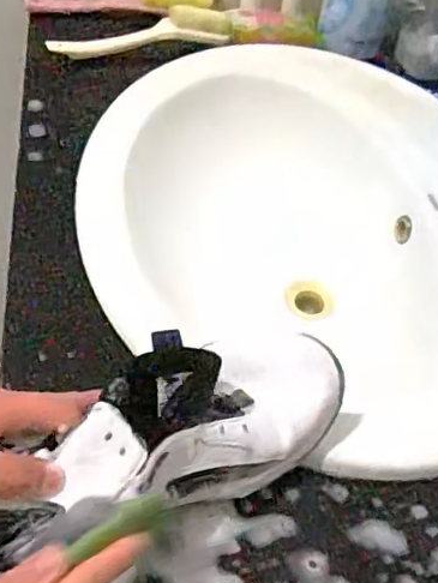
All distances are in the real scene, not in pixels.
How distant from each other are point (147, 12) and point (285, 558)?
66.2 centimetres

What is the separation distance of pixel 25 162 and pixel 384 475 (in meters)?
0.431

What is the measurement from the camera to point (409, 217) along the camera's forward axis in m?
0.694

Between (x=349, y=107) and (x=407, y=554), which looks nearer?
(x=407, y=554)

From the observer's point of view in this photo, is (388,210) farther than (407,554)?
Yes

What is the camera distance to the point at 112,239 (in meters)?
0.633

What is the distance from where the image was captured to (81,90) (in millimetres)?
749

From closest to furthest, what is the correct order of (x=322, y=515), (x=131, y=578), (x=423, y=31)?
(x=131, y=578), (x=322, y=515), (x=423, y=31)

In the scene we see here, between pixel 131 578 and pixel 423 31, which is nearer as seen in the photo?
pixel 131 578

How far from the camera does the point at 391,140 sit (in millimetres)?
730

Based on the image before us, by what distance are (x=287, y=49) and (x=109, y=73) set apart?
20.5cm

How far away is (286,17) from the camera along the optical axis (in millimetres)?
845

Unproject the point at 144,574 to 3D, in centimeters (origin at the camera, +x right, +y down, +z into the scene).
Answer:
(-4.7, 17.8, 41.9)

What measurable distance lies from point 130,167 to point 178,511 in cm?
36.4

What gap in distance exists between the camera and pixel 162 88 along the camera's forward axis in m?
0.742

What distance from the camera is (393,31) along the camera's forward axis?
2.634ft

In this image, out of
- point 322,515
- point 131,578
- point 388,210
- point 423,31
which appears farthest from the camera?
point 423,31

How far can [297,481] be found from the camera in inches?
18.50

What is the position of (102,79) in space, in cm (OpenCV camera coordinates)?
(-13.0, -23.6, 77.4)

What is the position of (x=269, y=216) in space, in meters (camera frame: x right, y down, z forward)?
(0.054, -0.079, 0.732)

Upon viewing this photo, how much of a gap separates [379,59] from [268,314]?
13.53 inches

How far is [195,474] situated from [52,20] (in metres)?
0.635

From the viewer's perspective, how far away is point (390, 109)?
75.5cm
